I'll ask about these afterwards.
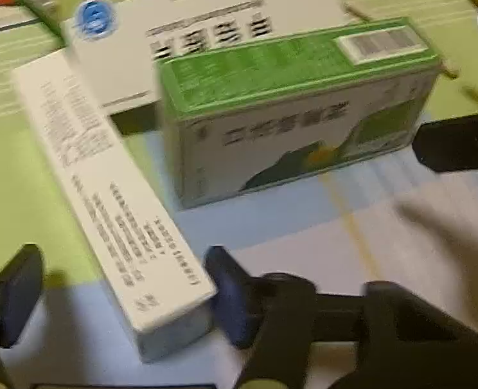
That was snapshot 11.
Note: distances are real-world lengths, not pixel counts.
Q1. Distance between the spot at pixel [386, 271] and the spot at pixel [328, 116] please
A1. 6.6 centimetres

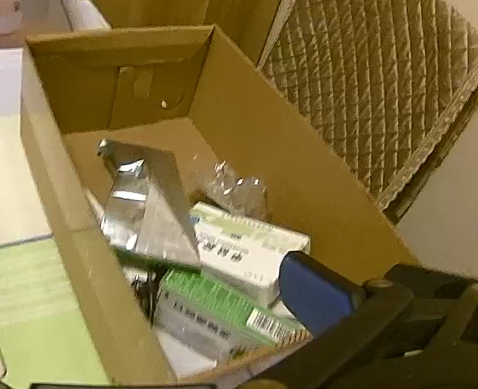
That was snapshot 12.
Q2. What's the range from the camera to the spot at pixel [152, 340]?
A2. 23.6 centimetres

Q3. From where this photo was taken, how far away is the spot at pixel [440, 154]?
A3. 79.6 centimetres

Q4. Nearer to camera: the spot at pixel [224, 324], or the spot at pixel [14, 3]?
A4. the spot at pixel [224, 324]

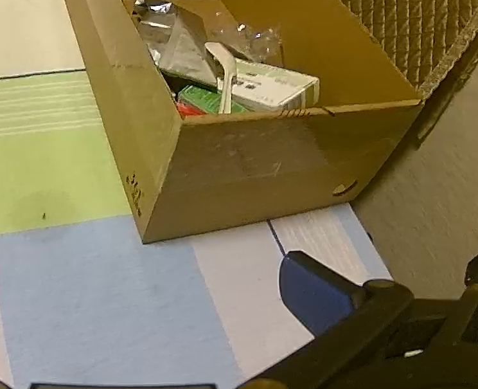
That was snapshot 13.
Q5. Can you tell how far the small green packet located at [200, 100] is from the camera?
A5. 38.2 centimetres

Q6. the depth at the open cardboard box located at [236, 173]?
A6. 32.1 centimetres

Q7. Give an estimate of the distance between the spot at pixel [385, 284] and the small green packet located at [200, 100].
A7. 29.8 centimetres

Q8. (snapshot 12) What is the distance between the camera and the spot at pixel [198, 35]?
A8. 48.8 centimetres

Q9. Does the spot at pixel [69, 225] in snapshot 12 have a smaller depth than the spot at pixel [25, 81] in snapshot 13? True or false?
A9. true

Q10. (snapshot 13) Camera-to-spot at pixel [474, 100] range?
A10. 79.4 centimetres

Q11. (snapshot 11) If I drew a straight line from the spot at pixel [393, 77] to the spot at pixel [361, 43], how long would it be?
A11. 1.8 centimetres

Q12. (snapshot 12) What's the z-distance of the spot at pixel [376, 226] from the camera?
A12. 37.4 centimetres

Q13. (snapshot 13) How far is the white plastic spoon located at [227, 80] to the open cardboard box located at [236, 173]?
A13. 11.4 centimetres

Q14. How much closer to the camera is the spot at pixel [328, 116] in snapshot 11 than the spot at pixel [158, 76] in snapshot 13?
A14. 9.2 centimetres

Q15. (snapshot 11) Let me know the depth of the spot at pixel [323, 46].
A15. 17.5 centimetres

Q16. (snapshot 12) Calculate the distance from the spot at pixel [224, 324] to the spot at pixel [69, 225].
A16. 13.7 centimetres

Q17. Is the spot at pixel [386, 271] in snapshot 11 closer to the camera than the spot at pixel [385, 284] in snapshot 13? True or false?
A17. false

